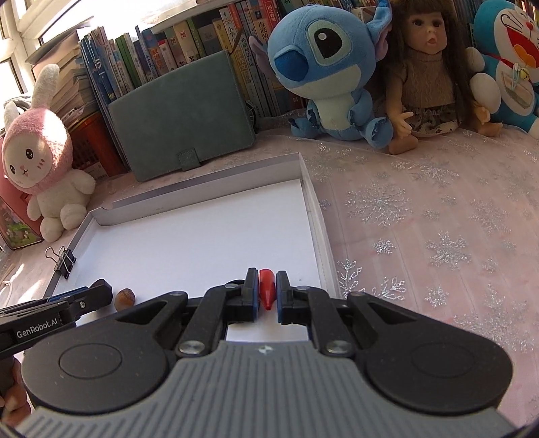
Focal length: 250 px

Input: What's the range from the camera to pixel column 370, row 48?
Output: That's 21.4 centimetres.
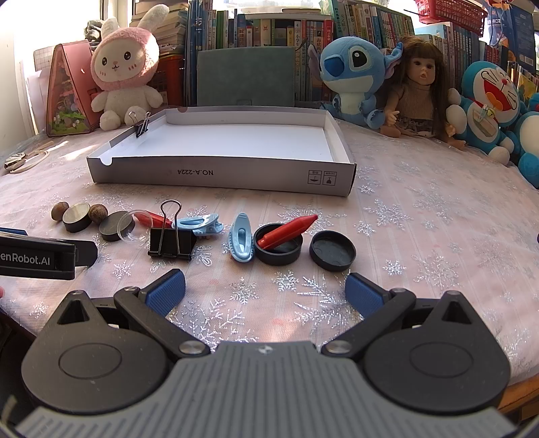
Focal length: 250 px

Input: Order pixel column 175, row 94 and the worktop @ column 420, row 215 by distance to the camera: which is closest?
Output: The worktop @ column 420, row 215, I think.
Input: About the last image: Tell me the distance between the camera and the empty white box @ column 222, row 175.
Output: 23.4 centimetres or so.
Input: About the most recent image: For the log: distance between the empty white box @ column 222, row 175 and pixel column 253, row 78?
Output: Around 34.7 centimetres.
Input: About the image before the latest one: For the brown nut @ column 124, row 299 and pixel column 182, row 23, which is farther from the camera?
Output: It's pixel column 182, row 23.
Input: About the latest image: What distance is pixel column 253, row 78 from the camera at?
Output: I'd estimate 47.5 centimetres.
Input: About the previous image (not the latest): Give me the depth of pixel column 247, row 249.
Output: Close to 21.5 centimetres.
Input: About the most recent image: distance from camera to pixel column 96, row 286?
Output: 14.1 centimetres or so.
